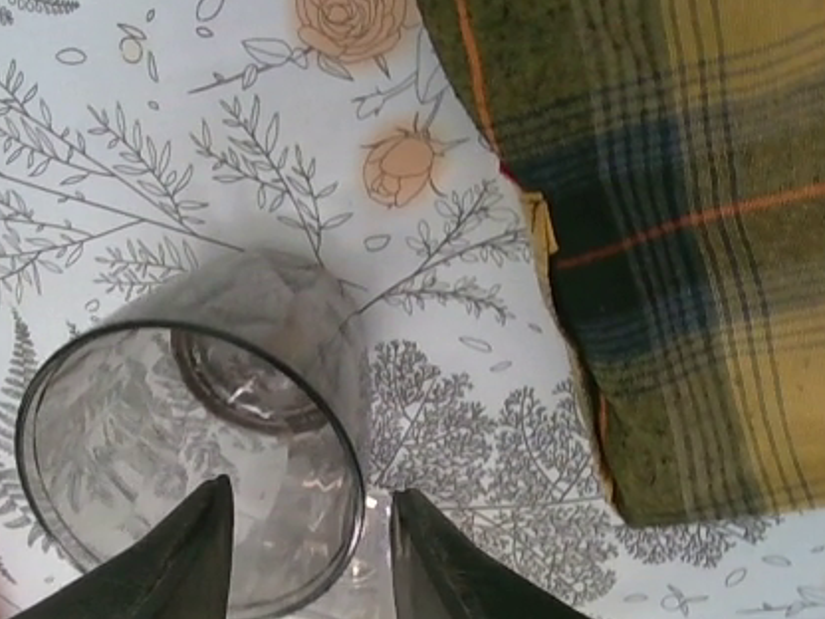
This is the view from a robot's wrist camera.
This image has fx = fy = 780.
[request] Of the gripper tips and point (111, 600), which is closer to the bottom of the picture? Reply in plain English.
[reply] Point (111, 600) is closer to the bottom edge than the gripper tips.
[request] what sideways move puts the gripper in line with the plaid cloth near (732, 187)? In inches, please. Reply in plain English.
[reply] The horizontal offset in the image from the tool tip to the plaid cloth near (732, 187) is 3.5 inches right.
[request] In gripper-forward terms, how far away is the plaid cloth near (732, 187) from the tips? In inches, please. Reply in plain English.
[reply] The approach-axis offset between the TCP and the plaid cloth near (732, 187) is 2.3 inches.
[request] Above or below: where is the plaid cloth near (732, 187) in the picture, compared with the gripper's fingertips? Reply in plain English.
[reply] In the picture, the plaid cloth near (732, 187) is above the gripper's fingertips.
